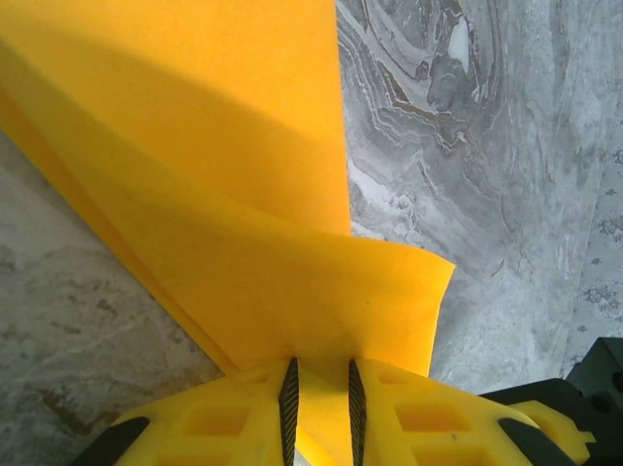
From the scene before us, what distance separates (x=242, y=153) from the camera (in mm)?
84

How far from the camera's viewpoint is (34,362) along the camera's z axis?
0.201 ft

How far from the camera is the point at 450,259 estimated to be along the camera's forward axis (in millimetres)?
183

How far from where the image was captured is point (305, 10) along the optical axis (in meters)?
0.091

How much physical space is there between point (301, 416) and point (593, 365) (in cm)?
11.5

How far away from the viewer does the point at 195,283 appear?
0.258 ft

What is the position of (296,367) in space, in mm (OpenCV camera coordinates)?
(-3, 31, 88)

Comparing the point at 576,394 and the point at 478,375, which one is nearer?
the point at 576,394

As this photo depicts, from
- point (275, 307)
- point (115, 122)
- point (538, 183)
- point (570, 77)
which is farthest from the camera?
point (570, 77)

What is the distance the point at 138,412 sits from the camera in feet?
0.216

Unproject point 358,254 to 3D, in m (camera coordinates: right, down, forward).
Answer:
(0.012, 0.006, 0.102)

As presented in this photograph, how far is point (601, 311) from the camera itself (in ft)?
2.005

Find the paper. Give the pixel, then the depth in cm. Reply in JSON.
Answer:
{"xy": [224, 174], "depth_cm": 8.2}

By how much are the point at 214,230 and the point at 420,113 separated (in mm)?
95

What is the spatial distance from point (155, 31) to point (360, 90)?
0.060 metres

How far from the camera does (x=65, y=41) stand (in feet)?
0.191

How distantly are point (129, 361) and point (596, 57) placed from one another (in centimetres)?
49.3

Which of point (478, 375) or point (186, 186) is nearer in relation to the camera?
point (186, 186)
